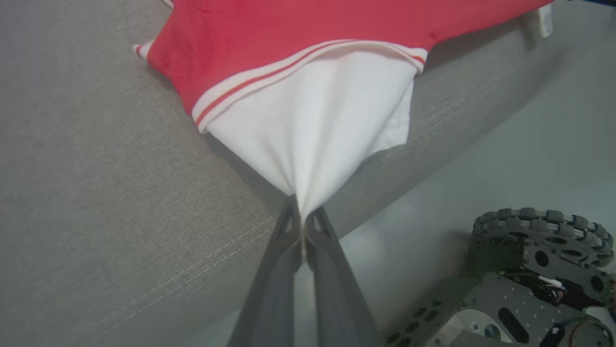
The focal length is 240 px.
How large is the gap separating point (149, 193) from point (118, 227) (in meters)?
0.03

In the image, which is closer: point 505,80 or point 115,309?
point 115,309

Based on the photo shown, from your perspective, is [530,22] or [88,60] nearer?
[88,60]

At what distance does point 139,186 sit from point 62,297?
0.252ft

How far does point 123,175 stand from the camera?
0.504 feet

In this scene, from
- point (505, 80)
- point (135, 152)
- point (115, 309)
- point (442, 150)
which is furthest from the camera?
point (505, 80)

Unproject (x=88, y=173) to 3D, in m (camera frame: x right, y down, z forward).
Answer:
(-0.143, -0.008, 0.150)

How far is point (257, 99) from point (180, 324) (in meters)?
0.15

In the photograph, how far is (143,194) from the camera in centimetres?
15.4

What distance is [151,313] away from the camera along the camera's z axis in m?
0.14

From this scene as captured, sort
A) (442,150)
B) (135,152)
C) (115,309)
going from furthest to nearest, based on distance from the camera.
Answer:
(442,150) > (135,152) > (115,309)

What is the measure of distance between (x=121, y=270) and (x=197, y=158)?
84 millimetres

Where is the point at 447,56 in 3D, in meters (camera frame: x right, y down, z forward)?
(0.142, -0.130, 0.233)

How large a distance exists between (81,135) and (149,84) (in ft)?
0.19

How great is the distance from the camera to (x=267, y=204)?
0.566 feet

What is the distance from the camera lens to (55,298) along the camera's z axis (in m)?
0.13

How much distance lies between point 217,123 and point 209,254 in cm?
8.7

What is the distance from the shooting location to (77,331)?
12.8cm

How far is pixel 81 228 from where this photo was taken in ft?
0.47

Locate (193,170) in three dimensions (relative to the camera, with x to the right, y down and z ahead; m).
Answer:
(-0.079, -0.010, 0.163)

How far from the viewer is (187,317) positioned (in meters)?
0.15

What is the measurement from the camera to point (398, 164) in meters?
0.20

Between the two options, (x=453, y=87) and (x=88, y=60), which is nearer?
(x=88, y=60)
